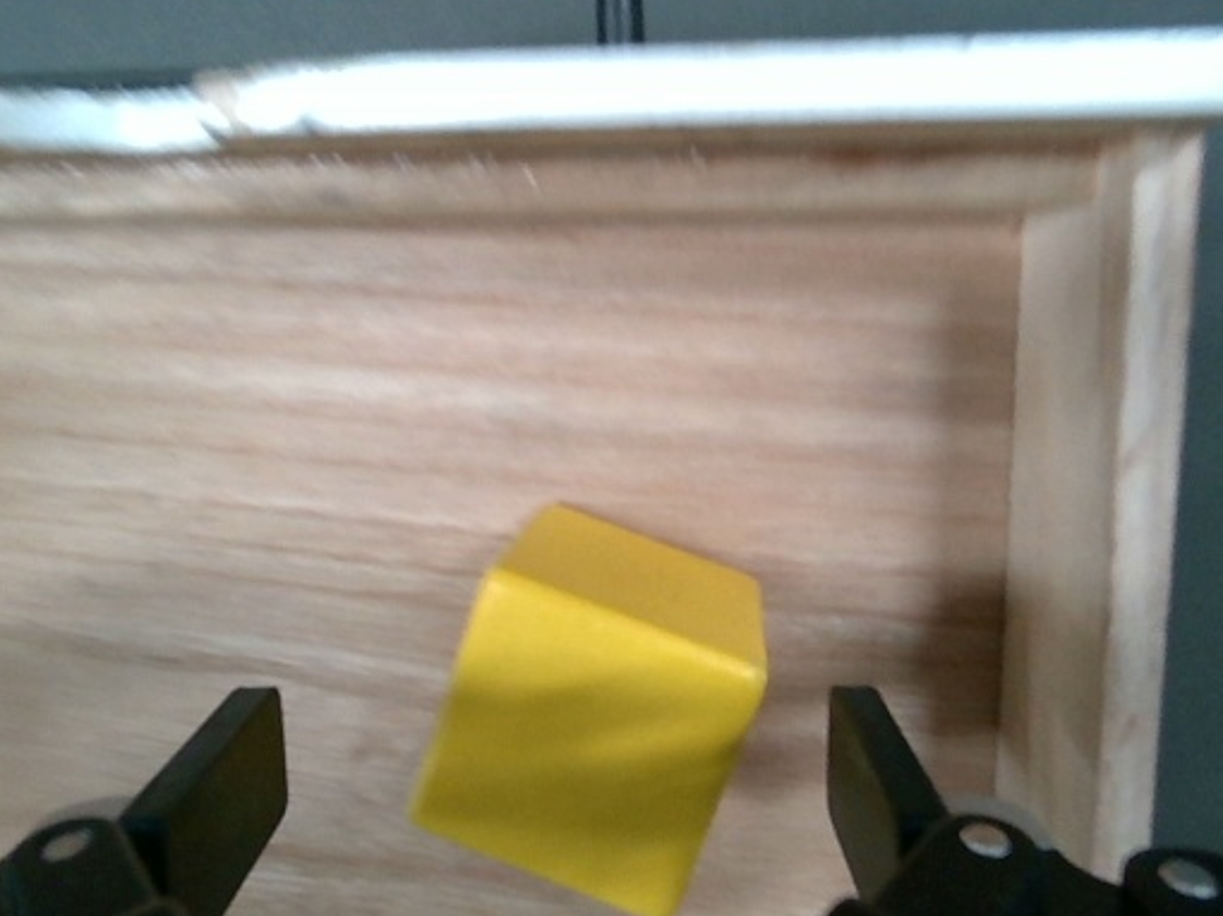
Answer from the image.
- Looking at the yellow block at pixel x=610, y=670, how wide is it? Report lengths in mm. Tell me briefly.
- Edge to edge, the yellow block at pixel x=610, y=670 spans 53 millimeters.
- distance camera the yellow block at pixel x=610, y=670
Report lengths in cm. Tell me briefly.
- The yellow block at pixel x=610, y=670 has a depth from the camera of 16.5 centimeters.
